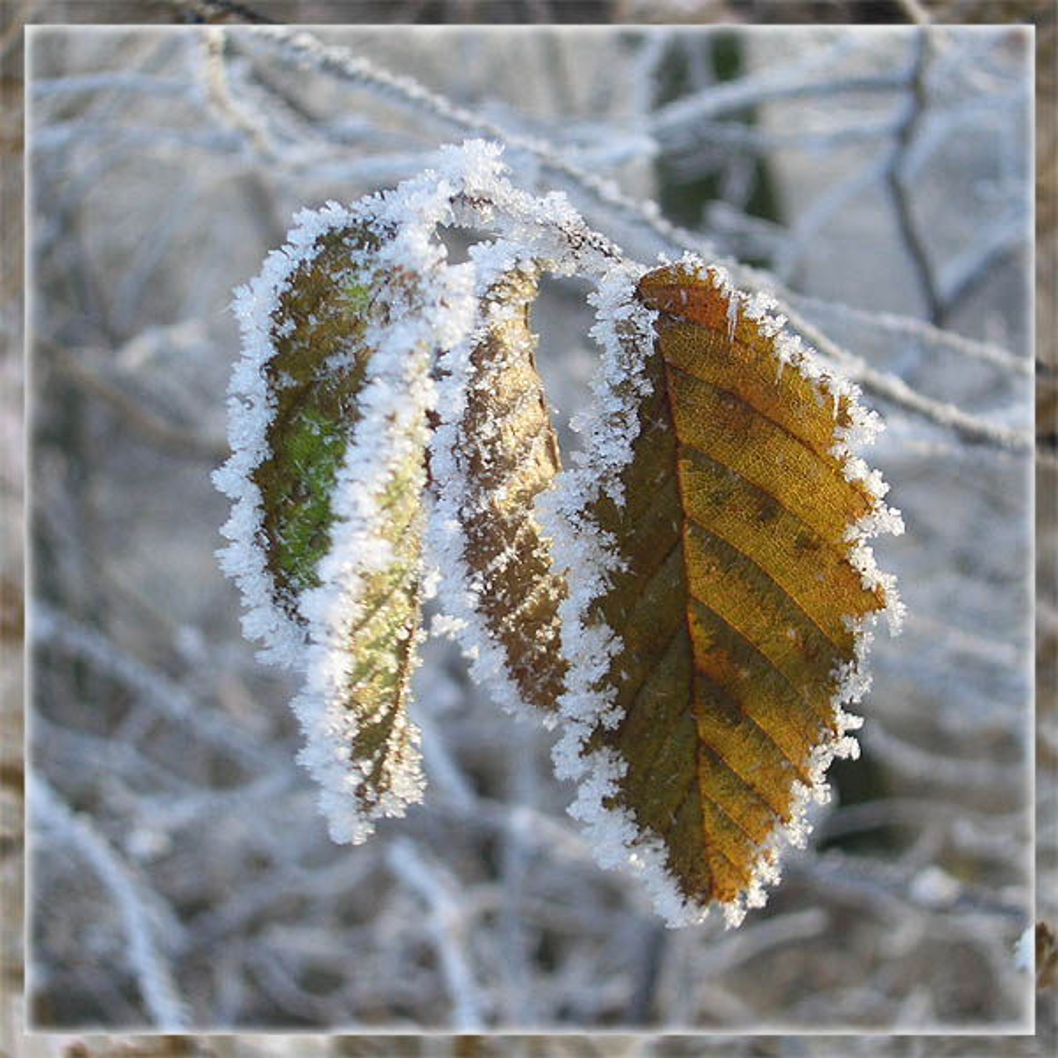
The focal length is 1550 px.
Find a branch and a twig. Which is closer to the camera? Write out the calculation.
Branch: pixel (122, 900), depth ≈ 33.6 cm
Twig: pixel (637, 214), depth ≈ 18.2 cm
Compare the depths: 18.2 < 33.6
Closer to the camera: twig
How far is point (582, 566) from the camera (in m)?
0.135
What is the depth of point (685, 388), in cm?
13.6
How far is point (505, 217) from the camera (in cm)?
13.8
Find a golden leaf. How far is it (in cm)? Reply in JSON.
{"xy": [723, 598], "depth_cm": 13.9}
